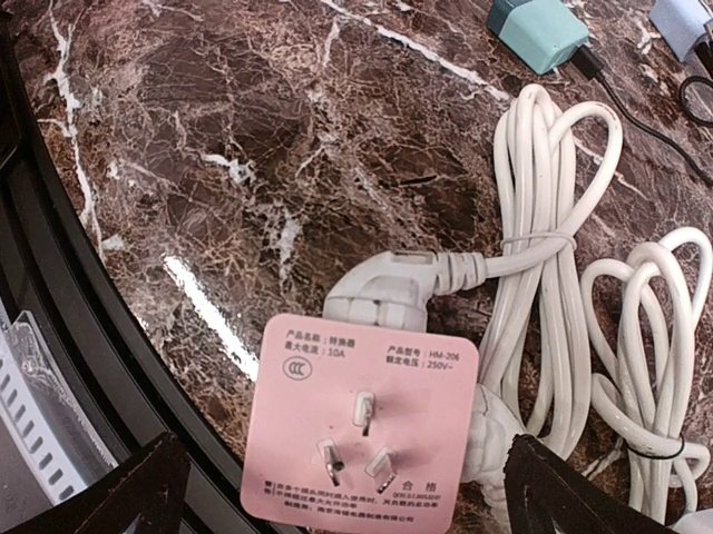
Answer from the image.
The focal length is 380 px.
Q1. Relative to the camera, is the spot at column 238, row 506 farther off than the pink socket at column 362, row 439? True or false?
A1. true

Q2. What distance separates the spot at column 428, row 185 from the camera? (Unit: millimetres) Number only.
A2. 167

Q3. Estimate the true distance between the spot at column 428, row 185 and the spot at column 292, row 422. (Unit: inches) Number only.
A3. 5

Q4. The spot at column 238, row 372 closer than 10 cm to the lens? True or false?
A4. false

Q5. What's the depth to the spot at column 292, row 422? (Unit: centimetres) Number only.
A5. 9

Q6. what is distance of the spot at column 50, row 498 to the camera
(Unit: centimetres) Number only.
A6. 15

